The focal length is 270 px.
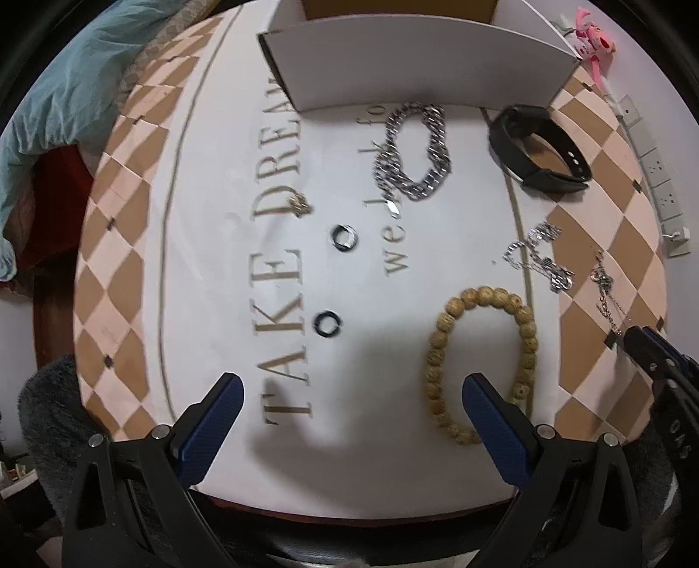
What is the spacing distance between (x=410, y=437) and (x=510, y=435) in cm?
7.0

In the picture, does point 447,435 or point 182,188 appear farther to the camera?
point 182,188

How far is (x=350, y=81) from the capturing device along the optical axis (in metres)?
0.12

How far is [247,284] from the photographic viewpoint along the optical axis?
5.46 inches

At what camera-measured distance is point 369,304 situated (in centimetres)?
13.2

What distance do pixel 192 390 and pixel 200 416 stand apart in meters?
0.08

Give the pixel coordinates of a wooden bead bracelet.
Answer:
[481,363]

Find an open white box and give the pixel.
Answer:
[415, 61]

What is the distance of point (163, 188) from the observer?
0.15 meters

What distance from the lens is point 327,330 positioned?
0.13m

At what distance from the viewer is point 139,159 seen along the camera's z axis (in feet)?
0.52

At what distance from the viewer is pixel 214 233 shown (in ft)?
0.47

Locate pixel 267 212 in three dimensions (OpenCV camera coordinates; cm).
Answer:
(-4.7, -4.8, 14.1)

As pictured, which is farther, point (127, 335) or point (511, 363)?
point (127, 335)

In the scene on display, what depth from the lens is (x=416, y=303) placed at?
0.426 ft

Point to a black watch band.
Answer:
[540,149]

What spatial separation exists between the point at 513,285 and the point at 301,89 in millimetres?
166

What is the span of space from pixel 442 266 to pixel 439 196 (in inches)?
1.53

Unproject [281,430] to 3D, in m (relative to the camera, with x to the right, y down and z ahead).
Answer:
(-0.039, 0.074, 0.132)

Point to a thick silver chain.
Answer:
[415, 153]
